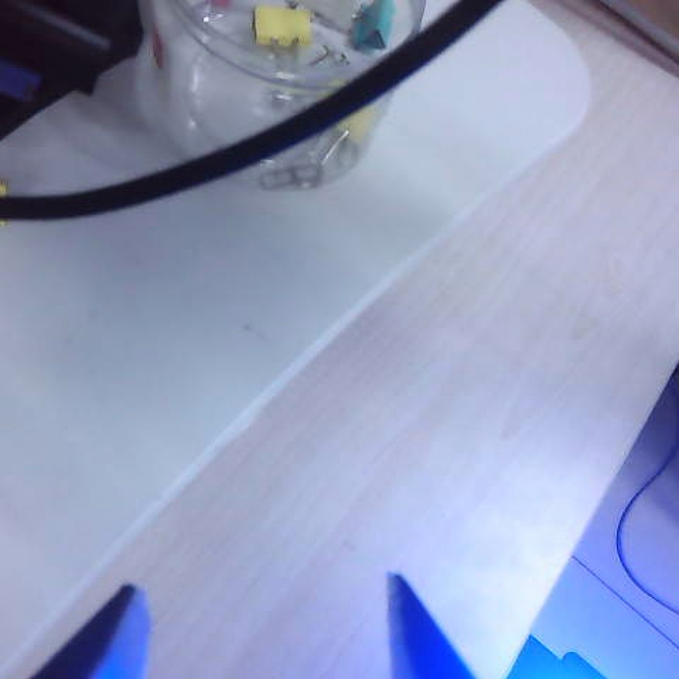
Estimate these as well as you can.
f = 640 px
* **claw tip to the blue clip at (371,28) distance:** 28.1 cm
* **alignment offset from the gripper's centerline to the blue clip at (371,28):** right: 2.7 cm, up: 6.1 cm
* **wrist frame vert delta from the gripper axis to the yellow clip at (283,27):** up: 6.2 cm
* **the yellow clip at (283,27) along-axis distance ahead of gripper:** 26.3 cm
